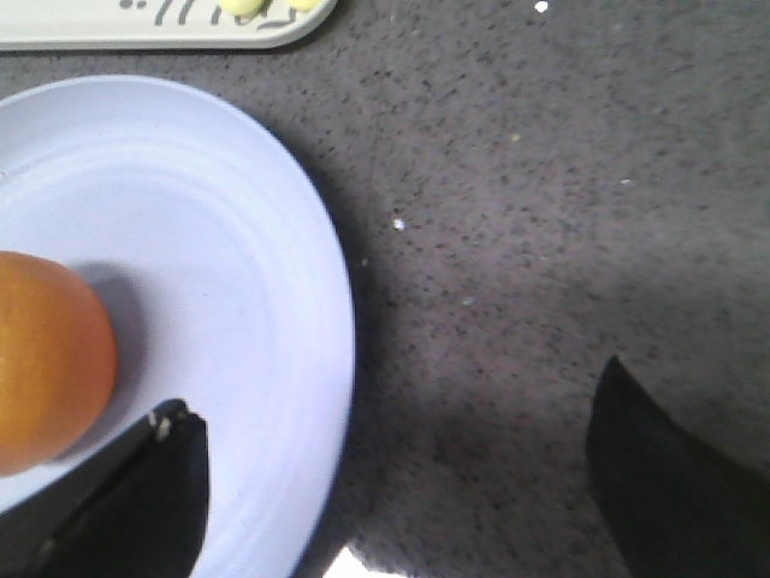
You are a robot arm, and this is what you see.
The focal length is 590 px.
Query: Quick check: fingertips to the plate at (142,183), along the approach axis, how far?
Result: around 15.1 centimetres
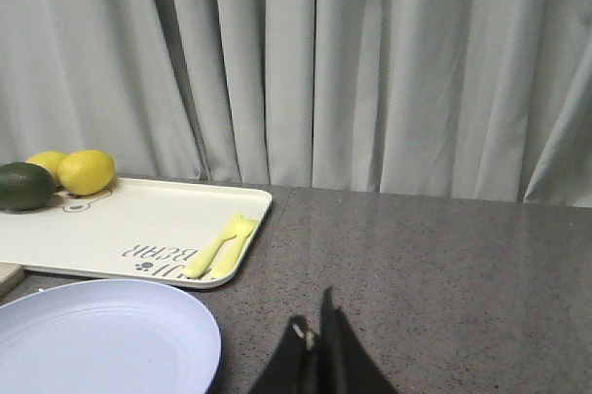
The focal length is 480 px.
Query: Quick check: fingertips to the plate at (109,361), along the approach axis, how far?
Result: around 25.0 centimetres
